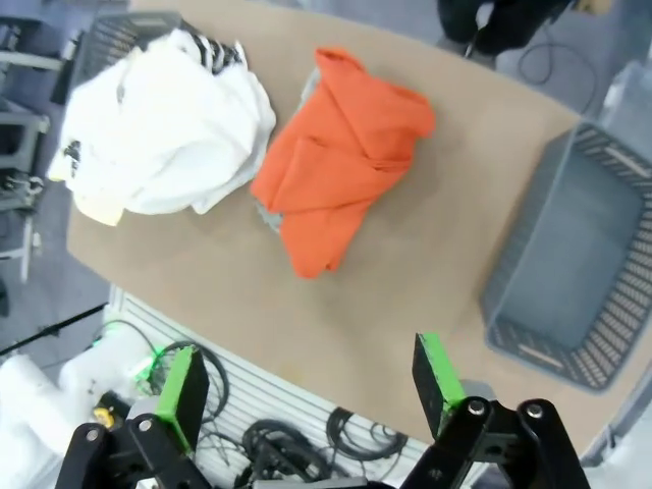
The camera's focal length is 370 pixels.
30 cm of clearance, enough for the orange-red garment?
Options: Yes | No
Yes
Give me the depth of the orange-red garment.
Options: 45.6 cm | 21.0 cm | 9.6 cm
45.6 cm
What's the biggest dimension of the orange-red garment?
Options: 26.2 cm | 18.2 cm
26.2 cm
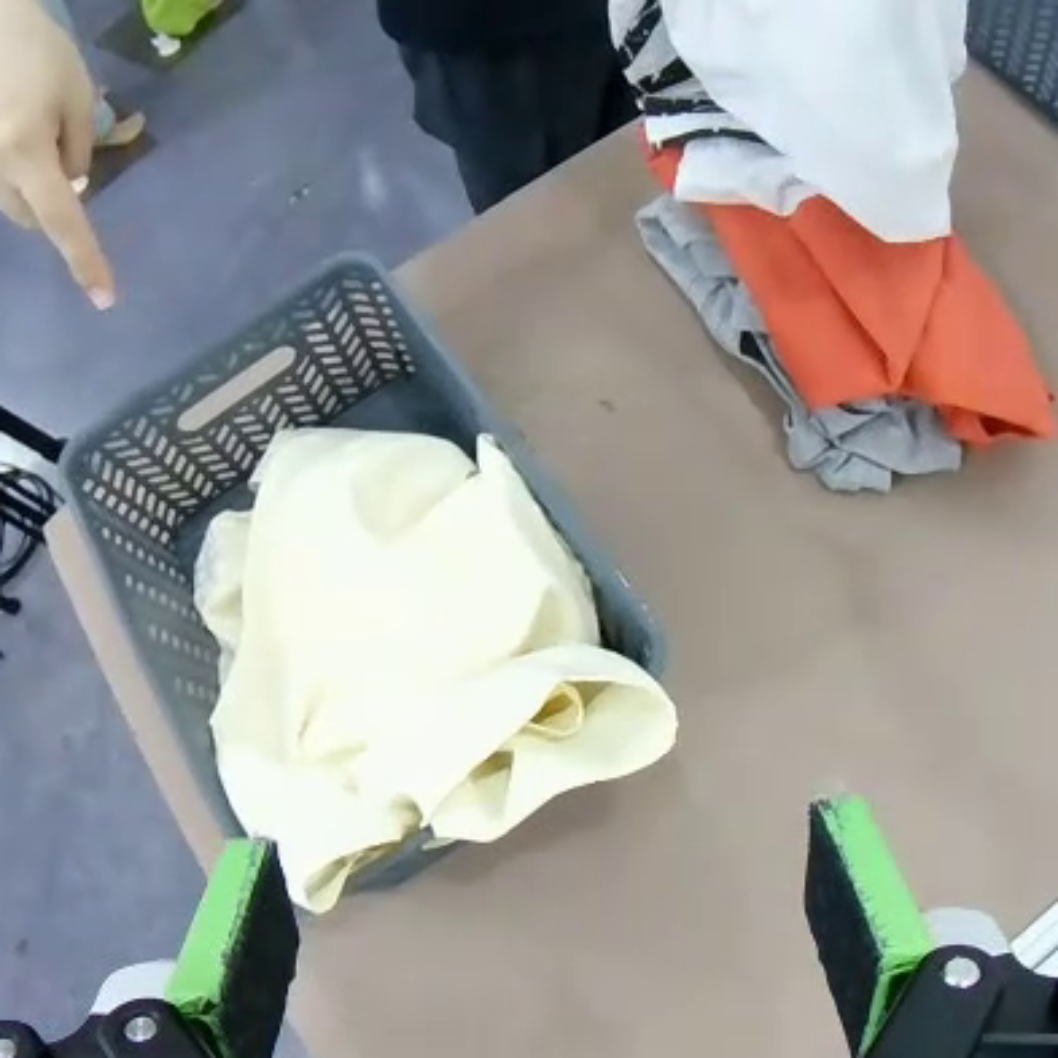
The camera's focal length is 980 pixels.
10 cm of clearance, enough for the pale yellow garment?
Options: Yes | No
No
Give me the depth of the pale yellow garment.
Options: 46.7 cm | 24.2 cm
46.7 cm
